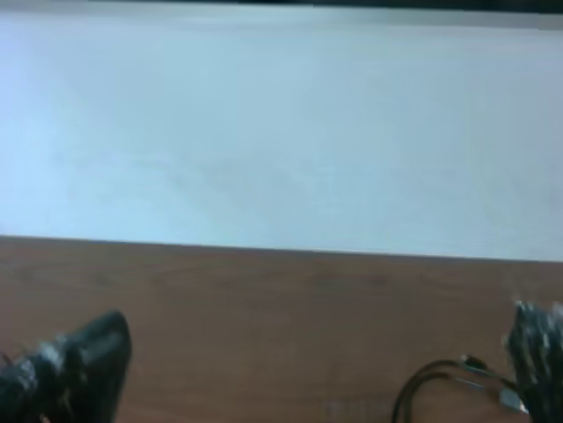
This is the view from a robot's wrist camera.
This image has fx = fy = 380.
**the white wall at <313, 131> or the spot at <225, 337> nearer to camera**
spot at <225, 337>

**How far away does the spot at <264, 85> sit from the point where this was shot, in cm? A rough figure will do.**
56

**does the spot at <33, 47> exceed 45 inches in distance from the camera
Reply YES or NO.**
NO.

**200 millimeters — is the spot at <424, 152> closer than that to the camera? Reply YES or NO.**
NO.

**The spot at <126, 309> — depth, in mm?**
519

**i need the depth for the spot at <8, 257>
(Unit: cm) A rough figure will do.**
64

